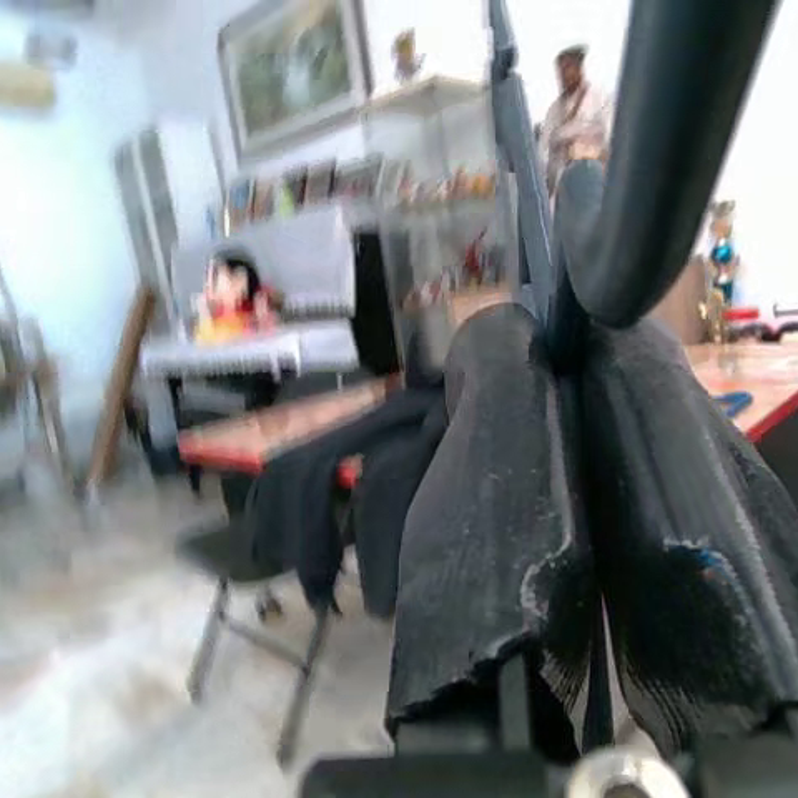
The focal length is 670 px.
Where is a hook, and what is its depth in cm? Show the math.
Location: (670, 150)
Edge pixels: (612, 135), (719, 172)
Apparent size = sqrt((719 - 612)^2 + (172 - 135)^2) = 113 px
True size ≈ 1.0 cm
Depth = focal length * true size / apparent size = 670 * 1.0 / 113 = 5.9 cm
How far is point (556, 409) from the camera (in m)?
0.070
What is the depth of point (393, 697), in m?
0.063
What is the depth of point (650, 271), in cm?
6.8
